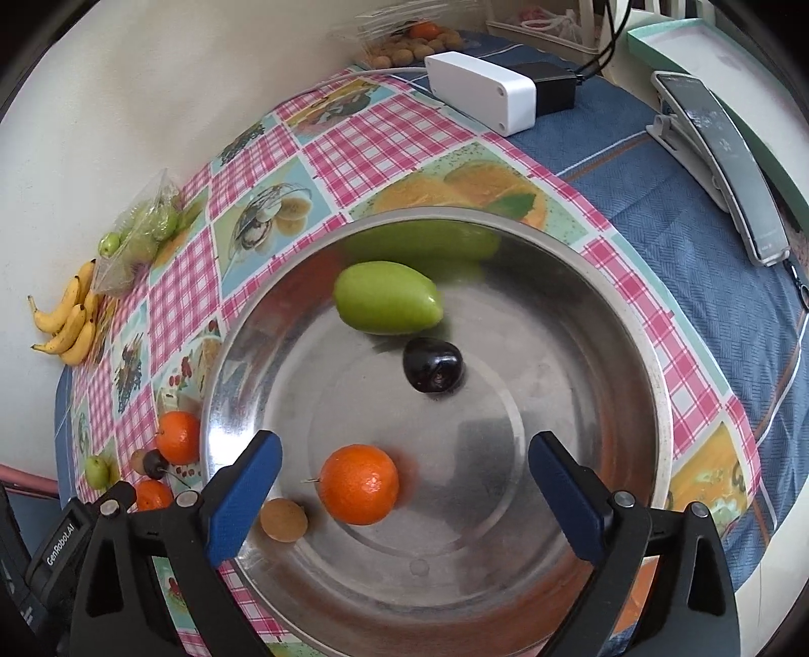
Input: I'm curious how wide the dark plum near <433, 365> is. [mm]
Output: 27 mm
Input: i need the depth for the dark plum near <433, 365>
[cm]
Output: 13 cm
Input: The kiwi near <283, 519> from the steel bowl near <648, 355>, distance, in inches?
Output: 7 in
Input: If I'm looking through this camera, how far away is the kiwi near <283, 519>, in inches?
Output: 5 in
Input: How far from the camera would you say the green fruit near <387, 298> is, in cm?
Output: 14 cm
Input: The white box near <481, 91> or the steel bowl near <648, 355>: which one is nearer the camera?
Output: the steel bowl
